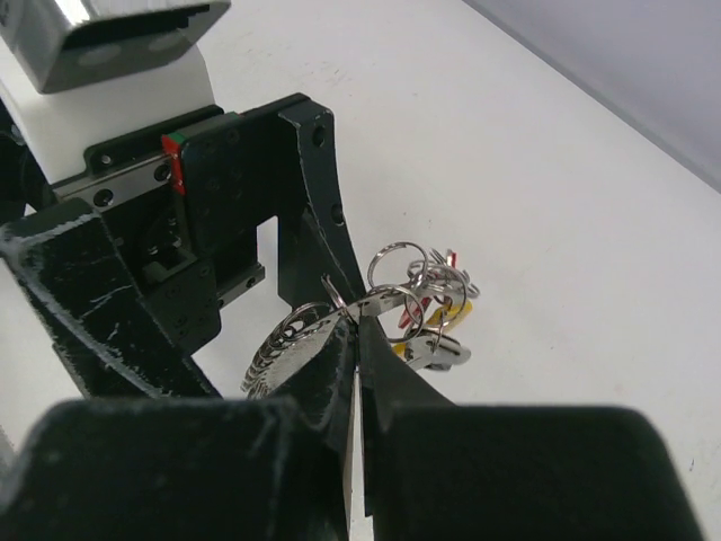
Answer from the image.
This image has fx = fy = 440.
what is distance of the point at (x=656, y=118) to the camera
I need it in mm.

Around 534 mm.

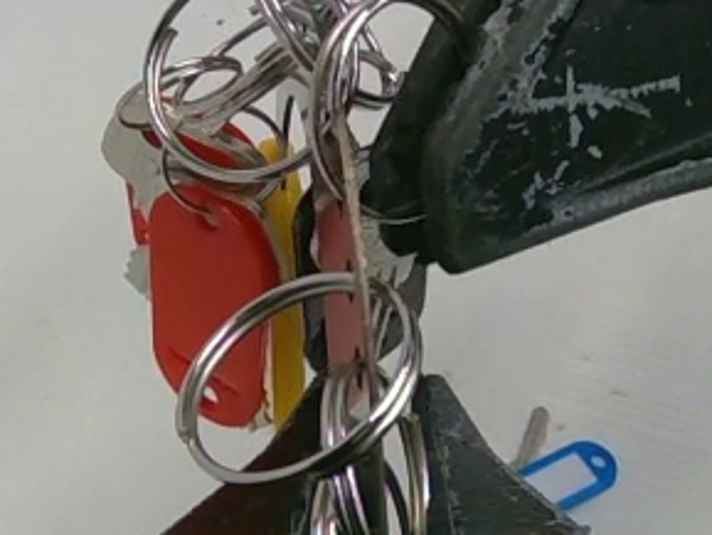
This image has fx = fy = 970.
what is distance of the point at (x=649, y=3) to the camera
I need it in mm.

Around 103 mm.

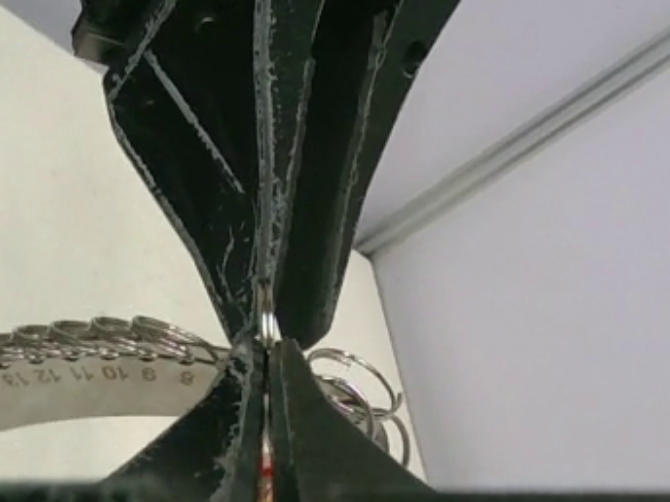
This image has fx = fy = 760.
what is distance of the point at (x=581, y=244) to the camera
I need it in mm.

Around 864 mm.

